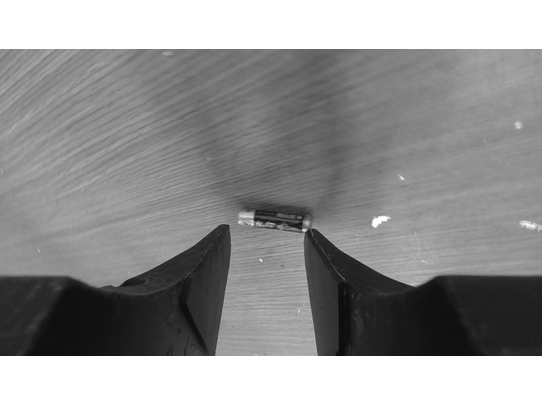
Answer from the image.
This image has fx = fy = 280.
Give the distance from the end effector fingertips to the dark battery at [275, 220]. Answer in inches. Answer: About 0.5 inches
